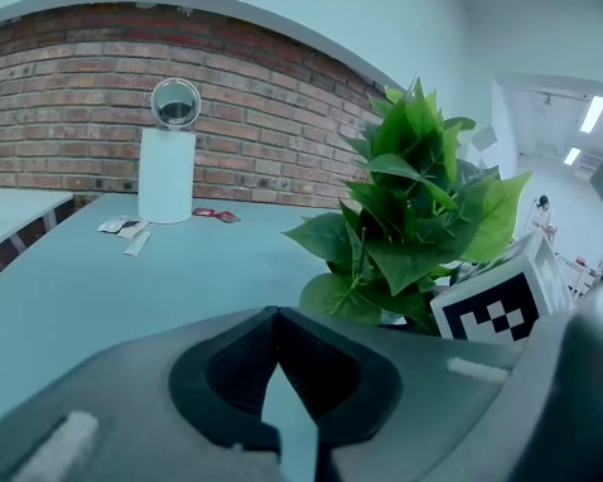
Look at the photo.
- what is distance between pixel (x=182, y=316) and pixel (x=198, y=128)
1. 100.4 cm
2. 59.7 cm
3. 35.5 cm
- 2
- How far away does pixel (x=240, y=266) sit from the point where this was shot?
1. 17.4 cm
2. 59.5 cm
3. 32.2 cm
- 3
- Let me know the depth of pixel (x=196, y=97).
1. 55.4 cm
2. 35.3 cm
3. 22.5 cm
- 2
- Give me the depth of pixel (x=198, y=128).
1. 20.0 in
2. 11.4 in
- 1
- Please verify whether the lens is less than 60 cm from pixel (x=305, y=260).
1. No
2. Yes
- 2
